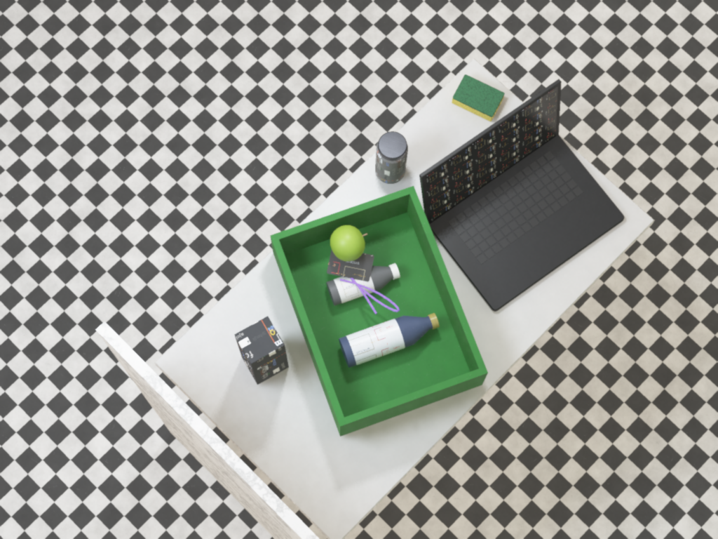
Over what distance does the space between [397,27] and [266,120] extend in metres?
0.43

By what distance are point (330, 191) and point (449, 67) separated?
46.3cm

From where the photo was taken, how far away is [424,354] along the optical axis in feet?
9.34

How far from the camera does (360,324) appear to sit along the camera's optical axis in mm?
2863

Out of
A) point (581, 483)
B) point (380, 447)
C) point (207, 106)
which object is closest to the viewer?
point (380, 447)

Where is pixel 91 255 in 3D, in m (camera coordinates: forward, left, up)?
(3.612, 0.676, 0.035)

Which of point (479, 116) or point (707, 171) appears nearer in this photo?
point (479, 116)

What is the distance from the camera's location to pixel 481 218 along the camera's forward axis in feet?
9.57

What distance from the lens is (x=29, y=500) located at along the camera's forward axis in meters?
3.44

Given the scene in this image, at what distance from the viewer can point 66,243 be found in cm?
362.0

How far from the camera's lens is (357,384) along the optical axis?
9.285 ft

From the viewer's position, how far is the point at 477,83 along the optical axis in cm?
297.7

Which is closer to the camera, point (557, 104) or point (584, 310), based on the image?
point (557, 104)

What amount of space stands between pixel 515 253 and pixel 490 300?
11.0cm

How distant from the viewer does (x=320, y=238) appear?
2.88 metres

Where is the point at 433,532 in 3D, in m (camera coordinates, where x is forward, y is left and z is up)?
(3.433, -0.179, -0.631)

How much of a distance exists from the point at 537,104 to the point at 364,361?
60.7 centimetres
